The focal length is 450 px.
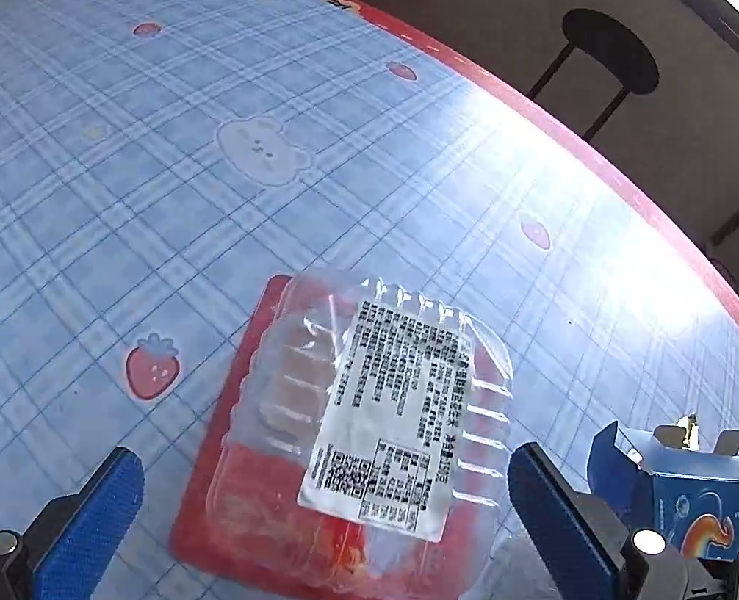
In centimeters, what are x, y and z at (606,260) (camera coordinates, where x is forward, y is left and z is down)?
(31.6, -18.4, -3.2)

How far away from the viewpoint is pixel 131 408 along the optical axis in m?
0.171

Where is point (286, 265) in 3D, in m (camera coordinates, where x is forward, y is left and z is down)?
(0.230, 0.042, -0.018)

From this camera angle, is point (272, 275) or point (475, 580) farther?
point (272, 275)

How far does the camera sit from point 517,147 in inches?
13.89

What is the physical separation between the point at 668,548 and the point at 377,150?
27.9 centimetres

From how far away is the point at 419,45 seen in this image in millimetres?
405

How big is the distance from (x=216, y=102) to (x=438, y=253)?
18.1 centimetres

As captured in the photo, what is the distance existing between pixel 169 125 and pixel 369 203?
0.139 meters

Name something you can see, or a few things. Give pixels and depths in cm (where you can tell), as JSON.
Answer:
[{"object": "blue checked cloth", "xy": [216, 123], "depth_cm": 26.8}, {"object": "red backing", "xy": [200, 532]}, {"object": "black stool", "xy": [611, 60], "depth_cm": 76.9}, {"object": "blue carton", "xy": [707, 505]}]

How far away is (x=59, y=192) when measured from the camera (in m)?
0.210

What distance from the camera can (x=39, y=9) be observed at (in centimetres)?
30.1

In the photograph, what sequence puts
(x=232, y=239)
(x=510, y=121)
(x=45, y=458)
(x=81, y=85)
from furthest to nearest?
1. (x=510, y=121)
2. (x=81, y=85)
3. (x=232, y=239)
4. (x=45, y=458)

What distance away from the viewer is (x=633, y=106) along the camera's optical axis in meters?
0.965

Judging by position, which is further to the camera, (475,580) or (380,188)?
(380,188)

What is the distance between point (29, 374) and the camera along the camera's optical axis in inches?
6.31

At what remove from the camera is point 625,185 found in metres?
0.391

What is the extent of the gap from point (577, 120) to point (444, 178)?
3.310 feet
